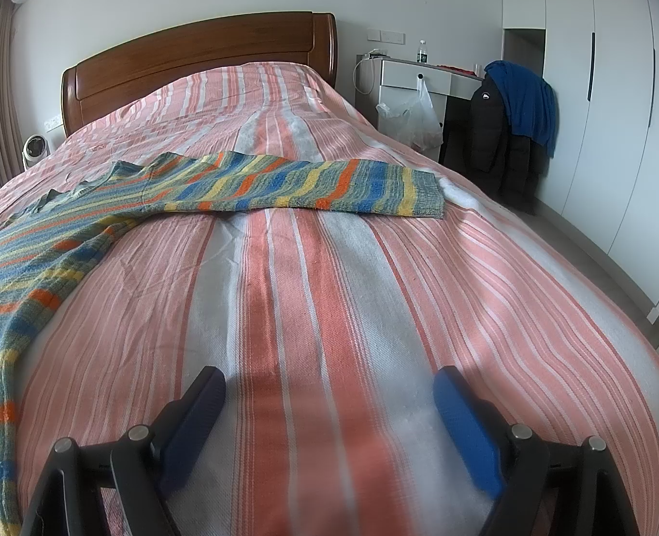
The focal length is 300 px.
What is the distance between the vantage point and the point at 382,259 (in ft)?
0.518

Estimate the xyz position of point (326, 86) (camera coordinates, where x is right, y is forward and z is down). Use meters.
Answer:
(-0.011, 1.243, -0.877)

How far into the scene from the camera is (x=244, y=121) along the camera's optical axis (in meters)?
0.603

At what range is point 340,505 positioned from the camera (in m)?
0.063

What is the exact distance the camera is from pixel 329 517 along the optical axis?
2.37 inches

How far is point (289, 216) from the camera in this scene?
0.655 feet

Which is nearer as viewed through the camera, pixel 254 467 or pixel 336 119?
pixel 254 467

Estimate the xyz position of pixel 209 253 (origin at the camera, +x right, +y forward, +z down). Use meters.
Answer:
(-0.072, 0.169, -0.010)

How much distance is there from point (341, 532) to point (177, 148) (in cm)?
53.1

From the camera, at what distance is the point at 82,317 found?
11.7 cm

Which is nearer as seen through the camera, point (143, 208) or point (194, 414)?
point (194, 414)

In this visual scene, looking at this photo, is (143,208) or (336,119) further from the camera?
(336,119)

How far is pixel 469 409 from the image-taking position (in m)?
0.073

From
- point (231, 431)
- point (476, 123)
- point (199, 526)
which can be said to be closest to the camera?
point (199, 526)

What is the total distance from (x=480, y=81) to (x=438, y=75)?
306mm

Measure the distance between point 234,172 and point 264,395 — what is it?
24.2 cm

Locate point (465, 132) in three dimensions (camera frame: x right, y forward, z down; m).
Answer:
(0.803, 1.508, -0.816)

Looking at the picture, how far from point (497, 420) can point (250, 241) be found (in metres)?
0.160

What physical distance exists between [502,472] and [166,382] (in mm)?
113

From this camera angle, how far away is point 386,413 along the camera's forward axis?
0.293ft

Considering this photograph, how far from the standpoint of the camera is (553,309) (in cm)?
11.8

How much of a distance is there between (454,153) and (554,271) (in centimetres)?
175.3

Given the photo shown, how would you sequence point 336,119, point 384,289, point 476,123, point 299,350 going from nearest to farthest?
point 299,350 < point 384,289 < point 336,119 < point 476,123
